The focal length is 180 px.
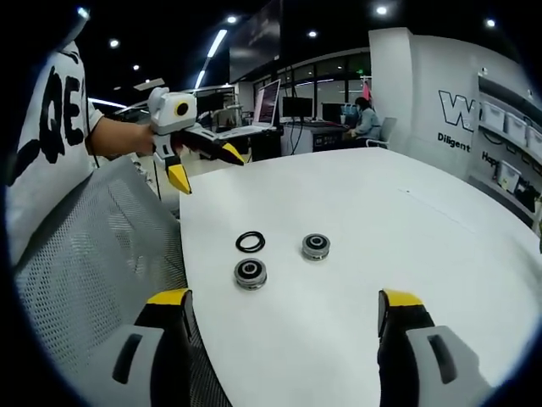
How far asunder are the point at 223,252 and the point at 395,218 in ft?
1.142

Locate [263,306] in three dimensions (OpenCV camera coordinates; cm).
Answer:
(-1.8, 11.4, 18.7)

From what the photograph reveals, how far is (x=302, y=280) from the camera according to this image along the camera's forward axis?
220 millimetres

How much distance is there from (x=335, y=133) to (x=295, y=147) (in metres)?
0.539

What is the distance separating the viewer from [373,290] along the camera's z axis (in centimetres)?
19.3

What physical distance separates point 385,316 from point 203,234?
30.3 cm

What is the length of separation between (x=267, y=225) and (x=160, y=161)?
0.214 meters

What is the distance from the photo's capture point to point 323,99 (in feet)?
10.736

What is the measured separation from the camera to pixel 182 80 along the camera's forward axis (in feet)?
10.314

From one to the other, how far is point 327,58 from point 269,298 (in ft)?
13.577

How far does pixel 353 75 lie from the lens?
2.447 metres

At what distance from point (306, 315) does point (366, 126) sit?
7.020 feet

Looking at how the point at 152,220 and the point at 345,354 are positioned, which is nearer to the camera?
the point at 345,354

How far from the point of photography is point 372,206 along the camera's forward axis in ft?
1.222

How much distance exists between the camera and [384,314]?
0.339 feet

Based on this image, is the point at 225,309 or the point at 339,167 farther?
the point at 339,167

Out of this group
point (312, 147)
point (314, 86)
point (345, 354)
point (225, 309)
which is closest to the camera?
point (345, 354)

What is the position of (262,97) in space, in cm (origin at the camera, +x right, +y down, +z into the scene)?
(-9.1, -59.4, 83.2)

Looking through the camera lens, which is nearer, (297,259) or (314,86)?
(297,259)

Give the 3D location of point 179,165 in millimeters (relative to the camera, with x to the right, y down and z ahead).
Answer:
(-142, -61, 222)

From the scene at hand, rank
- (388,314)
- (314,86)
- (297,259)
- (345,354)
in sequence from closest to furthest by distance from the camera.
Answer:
(388,314), (345,354), (297,259), (314,86)

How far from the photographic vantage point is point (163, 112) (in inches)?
7.84

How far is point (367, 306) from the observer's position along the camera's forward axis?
17.4 cm
